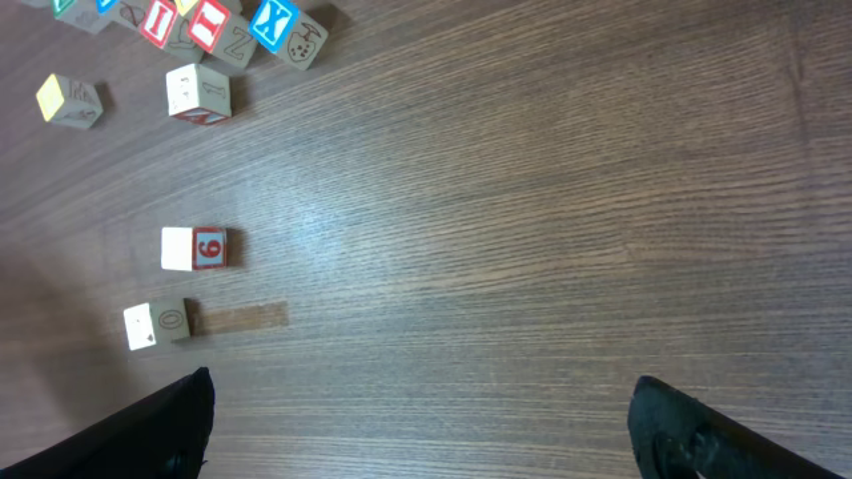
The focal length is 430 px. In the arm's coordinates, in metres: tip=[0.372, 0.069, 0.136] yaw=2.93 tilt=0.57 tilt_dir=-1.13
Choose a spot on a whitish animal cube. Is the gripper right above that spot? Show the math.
Whitish animal cube: at (193, 245)
Where the gripper would land: (522, 308)
Gap right in the picture ≈ -0.214 m
Gap up in the picture ≈ 0.033 m
Picture right, in the arm's axes = (cos(yaw), sin(yaw)) = (cos(2.93), sin(2.93)) = (-0.978, 0.210)
Picture up, in the arm's axes = (-sin(yaw), cos(yaw)) = (-0.210, -0.978)
Move = gap right * picture right + gap up * picture up = -0.214 * (-0.978, 0.210) + 0.033 * (-0.210, -0.978) = (0.202, -0.077) m
New position = tip + move = (0.372, 0.069) + (0.202, -0.077) = (0.574, -0.008) m
Distance to move = sqrt(0.202^2 + (-0.077)^2) = 0.216 m
Lined up (within 0.02 m)? 0.216 >= 0.02, so no
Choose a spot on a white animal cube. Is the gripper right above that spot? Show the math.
White animal cube: at (196, 84)
Where the gripper would land: (522, 308)
Gap right in the picture ≈ -0.209 m
Gap up in the picture ≈ 0.140 m
Picture right, in the arm's axes = (cos(yaw), sin(yaw)) = (cos(2.93), sin(2.93)) = (-0.978, 0.210)
Picture up, in the arm's axes = (-sin(yaw), cos(yaw)) = (-0.210, -0.978)
Move = gap right * picture right + gap up * picture up = -0.209 * (-0.978, 0.210) + 0.140 * (-0.210, -0.978) = (0.175, -0.181) m
New position = tip + move = (0.372, 0.069) + (0.175, -0.181) = (0.547, -0.112) m
Distance to move = sqrt(0.175^2 + (-0.181)^2) = 0.252 m
Lined up (within 0.02 m)? 0.252 >= 0.02, so no
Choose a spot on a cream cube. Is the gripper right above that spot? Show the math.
Cream cube: at (155, 319)
Where the gripper would land: (522, 308)
Gap right in the picture ≈ -0.254 m
Gap up in the picture ≈ -0.020 m
Picture right, in the arm's axes = (cos(yaw), sin(yaw)) = (cos(2.93), sin(2.93)) = (-0.978, 0.210)
Picture up, in the arm's axes = (-sin(yaw), cos(yaw)) = (-0.210, -0.978)
Move = gap right * picture right + gap up * picture up = -0.254 * (-0.978, 0.210) + (-0.020) * (-0.210, -0.978) = (0.253, -0.034) m
New position = tip + move = (0.372, 0.069) + (0.253, -0.034) = (0.625, 0.035) m
Distance to move = sqrt(0.253^2 + (-0.034)^2) = 0.255 m
Lined up (within 0.02 m)? 0.255 >= 0.02, so no
